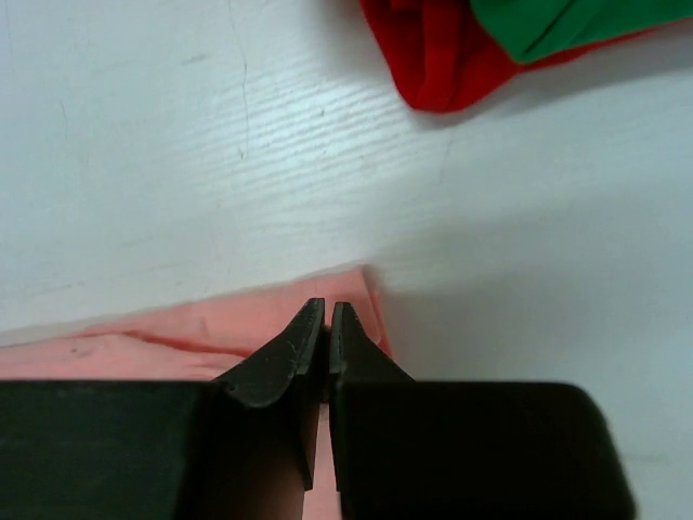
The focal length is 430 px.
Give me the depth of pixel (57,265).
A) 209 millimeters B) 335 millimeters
A)

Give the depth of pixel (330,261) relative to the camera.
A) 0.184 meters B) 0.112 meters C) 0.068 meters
A)

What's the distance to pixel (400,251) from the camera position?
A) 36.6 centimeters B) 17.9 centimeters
B)

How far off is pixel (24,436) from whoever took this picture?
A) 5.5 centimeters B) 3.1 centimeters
B)

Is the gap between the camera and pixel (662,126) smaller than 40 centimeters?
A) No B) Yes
B)

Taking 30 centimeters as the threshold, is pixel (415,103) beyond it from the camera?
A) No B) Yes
A)

